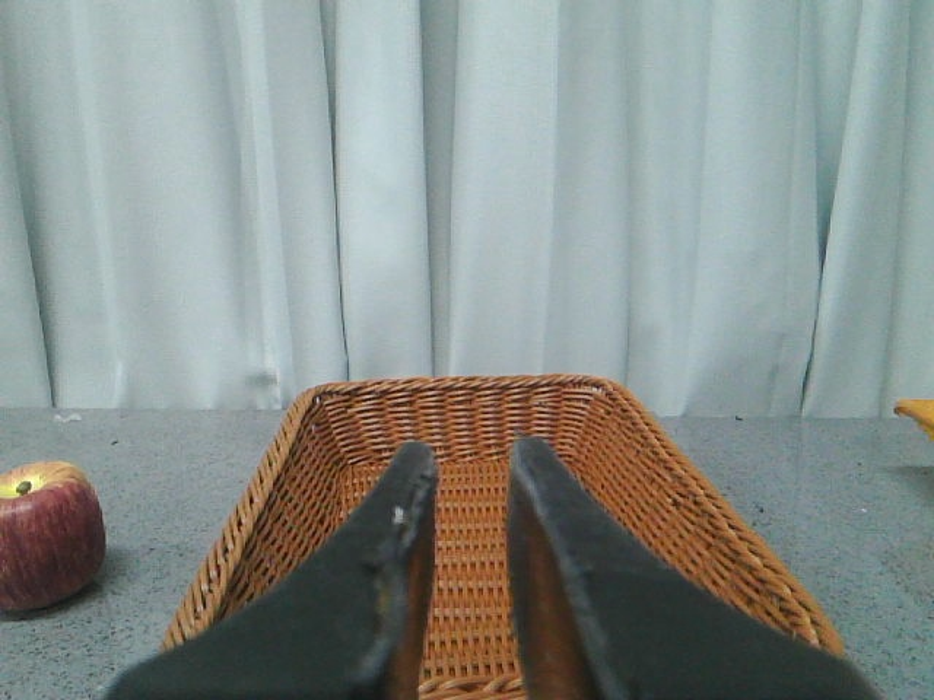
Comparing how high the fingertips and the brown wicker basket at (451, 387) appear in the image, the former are lower.
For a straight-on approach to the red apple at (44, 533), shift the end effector 0.21 m to the left and 0.16 m down.
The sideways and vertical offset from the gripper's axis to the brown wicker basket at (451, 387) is 0.01 m to the left and 0.17 m down.
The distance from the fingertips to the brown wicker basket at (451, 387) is 0.43 m.
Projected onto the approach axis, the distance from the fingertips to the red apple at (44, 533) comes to 0.21 m.
